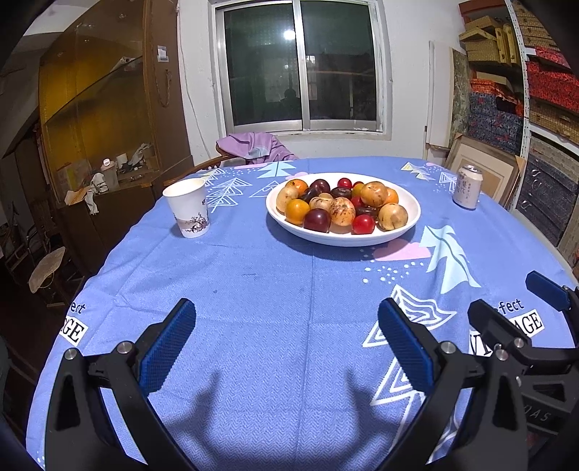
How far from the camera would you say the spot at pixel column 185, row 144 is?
It's roughly 1.29 m from the lens.
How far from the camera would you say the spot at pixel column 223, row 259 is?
It's roughly 0.30 m from the lens.
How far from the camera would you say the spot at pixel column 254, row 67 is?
It's roughly 1.20 m from the lens.
